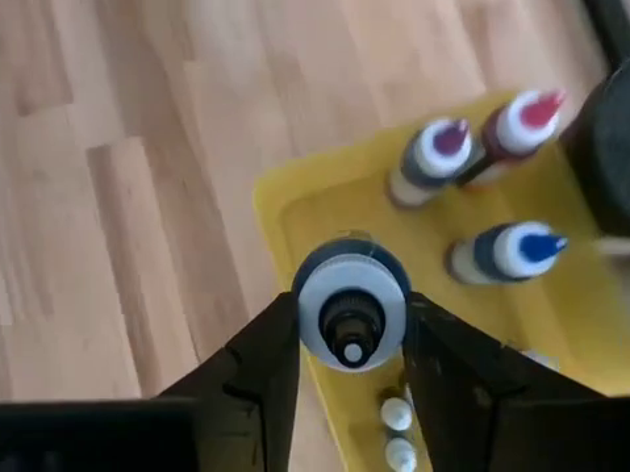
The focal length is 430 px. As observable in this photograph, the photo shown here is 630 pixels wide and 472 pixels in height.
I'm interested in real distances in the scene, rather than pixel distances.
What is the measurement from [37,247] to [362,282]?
30.7 centimetres

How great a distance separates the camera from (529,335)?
31.0 cm

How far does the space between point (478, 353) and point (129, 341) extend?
0.960ft

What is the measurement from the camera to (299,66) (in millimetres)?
335

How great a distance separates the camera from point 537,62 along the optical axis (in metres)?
0.335

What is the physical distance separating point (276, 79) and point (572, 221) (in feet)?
0.763

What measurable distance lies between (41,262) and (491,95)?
367mm

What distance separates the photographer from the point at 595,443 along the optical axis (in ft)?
0.137

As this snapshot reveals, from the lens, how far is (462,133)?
0.211 meters

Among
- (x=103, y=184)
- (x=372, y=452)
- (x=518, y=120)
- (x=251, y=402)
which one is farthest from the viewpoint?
(x=103, y=184)

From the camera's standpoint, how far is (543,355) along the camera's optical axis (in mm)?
306

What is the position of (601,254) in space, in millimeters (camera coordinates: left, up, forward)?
(-168, -11, 250)

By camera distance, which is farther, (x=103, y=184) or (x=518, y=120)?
(x=103, y=184)

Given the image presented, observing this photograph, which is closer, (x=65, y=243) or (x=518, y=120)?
(x=518, y=120)

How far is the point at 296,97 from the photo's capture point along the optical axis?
332 mm

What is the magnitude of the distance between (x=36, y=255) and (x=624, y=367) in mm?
413

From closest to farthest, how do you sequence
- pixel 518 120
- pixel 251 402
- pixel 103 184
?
pixel 251 402 < pixel 518 120 < pixel 103 184

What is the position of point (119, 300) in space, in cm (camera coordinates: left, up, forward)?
(14.5, -4.8, 31.1)

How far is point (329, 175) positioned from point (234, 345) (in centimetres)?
23.4

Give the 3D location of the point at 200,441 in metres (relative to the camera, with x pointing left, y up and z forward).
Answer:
(0.010, -0.017, 0.035)

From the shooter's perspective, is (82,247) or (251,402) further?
(82,247)

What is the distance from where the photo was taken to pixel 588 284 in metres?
0.270

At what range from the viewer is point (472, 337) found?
0.254 feet
